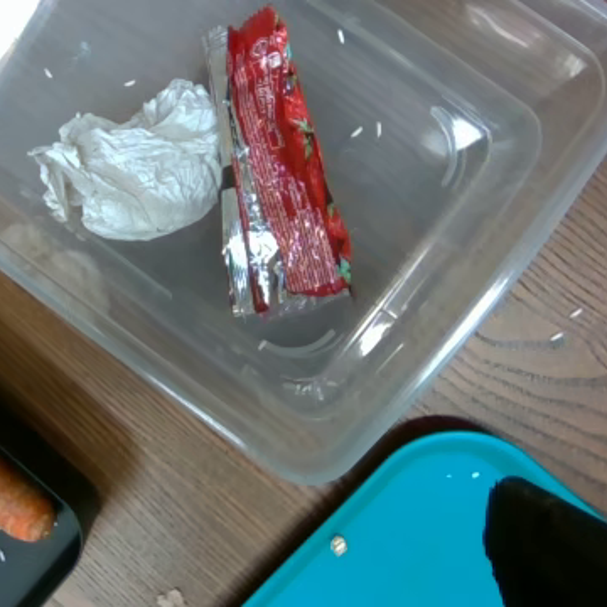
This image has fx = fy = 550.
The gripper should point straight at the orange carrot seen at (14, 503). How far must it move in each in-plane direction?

11 cm left and 15 cm down

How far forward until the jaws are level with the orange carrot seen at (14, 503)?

~14 cm

